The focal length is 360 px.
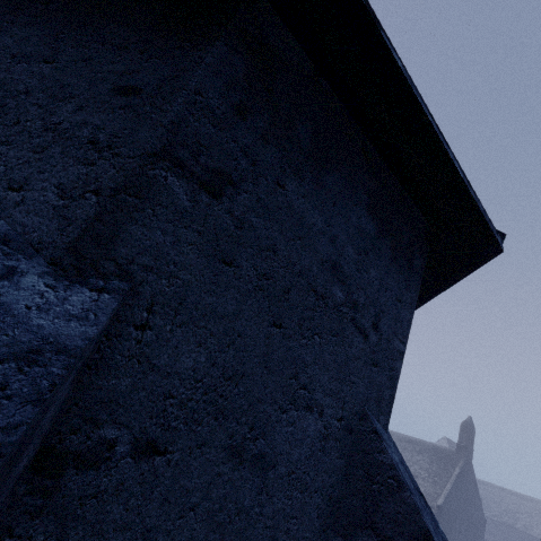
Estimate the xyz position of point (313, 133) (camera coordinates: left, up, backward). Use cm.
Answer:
(-35, 107, -281)

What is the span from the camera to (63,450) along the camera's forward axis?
165 cm

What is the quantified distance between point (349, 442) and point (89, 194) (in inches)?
102

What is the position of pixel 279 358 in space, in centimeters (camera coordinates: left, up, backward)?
(-7, -60, -248)

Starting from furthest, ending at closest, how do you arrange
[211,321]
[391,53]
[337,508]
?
[337,508]
[391,53]
[211,321]

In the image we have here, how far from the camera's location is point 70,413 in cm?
168

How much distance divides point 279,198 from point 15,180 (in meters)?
1.50

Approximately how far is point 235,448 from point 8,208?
5.87 ft

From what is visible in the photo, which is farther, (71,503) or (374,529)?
(374,529)

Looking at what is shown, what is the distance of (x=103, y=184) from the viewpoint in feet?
6.14

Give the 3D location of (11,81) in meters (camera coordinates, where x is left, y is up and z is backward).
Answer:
(1.55, 1.14, -2.29)

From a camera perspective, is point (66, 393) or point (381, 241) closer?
point (66, 393)

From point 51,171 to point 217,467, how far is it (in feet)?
6.09

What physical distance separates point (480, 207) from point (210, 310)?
272 cm

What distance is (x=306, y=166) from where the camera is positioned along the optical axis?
2.74m

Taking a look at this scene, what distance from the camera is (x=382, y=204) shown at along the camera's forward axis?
340cm

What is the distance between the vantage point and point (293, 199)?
263cm

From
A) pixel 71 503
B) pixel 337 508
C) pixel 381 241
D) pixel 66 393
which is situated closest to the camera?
pixel 66 393

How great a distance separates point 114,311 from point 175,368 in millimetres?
479

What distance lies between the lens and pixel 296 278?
2616 millimetres

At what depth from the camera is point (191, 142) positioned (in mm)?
2122

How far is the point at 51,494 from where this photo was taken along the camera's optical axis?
5.30 feet

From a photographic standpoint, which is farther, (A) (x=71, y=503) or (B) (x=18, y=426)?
(A) (x=71, y=503)
